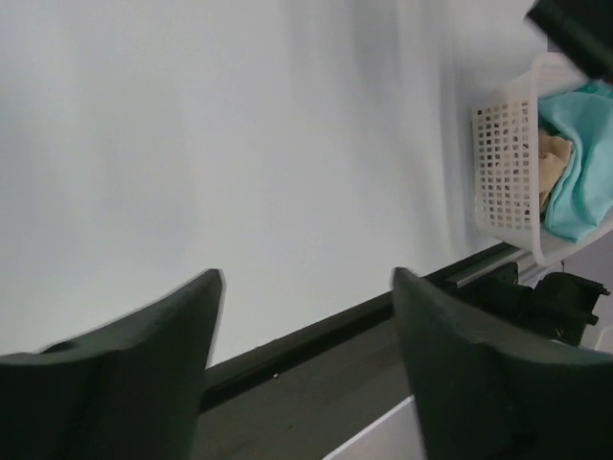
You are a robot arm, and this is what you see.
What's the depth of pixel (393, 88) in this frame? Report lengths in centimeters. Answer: 44.1 centimeters
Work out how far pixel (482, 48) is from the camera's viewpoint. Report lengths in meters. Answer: 0.544 meters
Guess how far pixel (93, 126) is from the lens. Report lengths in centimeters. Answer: 26.4 centimeters
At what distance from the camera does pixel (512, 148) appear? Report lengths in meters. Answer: 0.474 meters
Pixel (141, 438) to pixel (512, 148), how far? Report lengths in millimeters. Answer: 517 millimeters
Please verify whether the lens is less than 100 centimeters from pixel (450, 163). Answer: Yes
